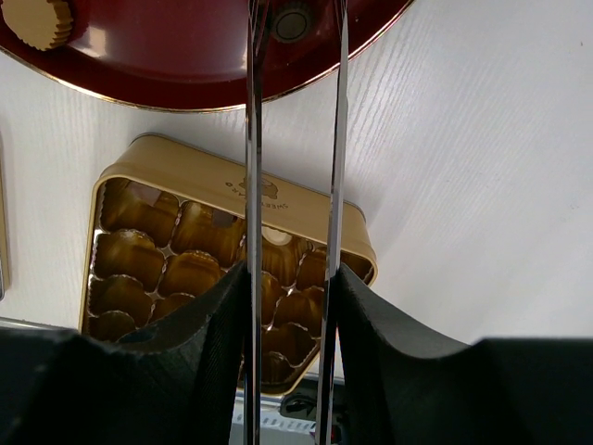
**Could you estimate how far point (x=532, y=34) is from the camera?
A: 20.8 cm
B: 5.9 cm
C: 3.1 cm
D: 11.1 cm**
A: 20.8 cm

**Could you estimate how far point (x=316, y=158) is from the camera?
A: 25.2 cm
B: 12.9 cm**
A: 25.2 cm

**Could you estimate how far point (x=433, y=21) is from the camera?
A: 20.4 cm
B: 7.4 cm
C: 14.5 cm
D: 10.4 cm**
A: 20.4 cm

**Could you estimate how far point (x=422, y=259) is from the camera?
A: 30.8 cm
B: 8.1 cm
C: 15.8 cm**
A: 30.8 cm

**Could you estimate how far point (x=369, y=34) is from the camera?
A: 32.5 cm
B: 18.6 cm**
B: 18.6 cm

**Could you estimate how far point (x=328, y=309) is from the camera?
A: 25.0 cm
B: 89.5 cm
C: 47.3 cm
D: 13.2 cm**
D: 13.2 cm

